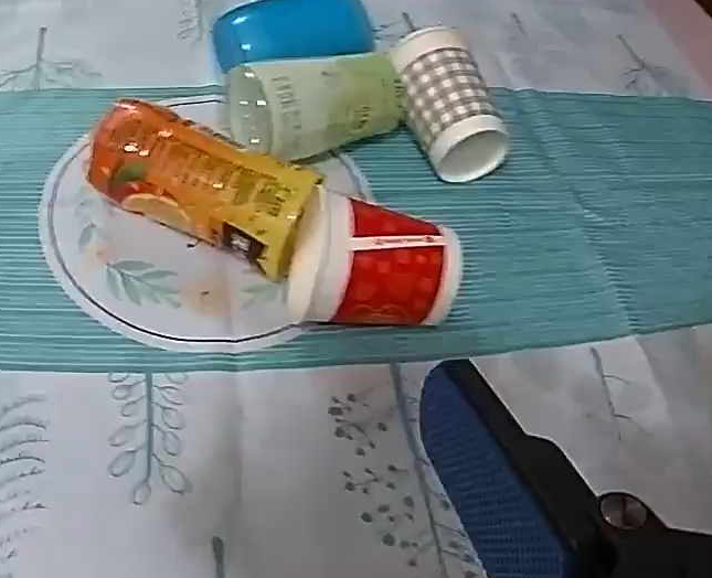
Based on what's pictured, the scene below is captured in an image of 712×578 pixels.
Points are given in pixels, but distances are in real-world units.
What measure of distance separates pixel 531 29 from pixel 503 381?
375 millimetres

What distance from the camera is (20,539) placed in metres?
0.269

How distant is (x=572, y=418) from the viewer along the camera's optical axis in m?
0.369

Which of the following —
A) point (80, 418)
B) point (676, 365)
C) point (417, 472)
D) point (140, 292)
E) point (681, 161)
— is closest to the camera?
point (80, 418)

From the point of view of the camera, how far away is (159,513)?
295mm

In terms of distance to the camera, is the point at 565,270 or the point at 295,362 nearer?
the point at 295,362

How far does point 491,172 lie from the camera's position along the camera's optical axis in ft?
1.543

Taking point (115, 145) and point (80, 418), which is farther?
point (115, 145)

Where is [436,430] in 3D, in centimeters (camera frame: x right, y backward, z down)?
(1.5, -12.1, 2.5)

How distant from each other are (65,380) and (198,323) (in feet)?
0.252

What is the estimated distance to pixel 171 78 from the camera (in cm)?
46.8

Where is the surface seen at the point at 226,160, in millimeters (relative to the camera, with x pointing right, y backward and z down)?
(-67, -347, -67)

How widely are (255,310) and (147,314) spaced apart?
0.059 m

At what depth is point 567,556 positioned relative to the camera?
0.079 metres

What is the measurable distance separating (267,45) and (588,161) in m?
0.259

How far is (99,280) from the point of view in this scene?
0.359 metres

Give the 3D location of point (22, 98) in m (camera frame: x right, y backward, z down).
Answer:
(-0.236, -0.430, -0.135)

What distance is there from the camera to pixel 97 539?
0.918 ft

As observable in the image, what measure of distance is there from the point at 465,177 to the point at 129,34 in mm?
286

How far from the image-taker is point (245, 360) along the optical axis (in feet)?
1.151

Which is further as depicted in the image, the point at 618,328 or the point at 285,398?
the point at 618,328

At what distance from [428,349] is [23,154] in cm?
28.4

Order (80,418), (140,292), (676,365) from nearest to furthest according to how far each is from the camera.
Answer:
1. (80,418)
2. (140,292)
3. (676,365)
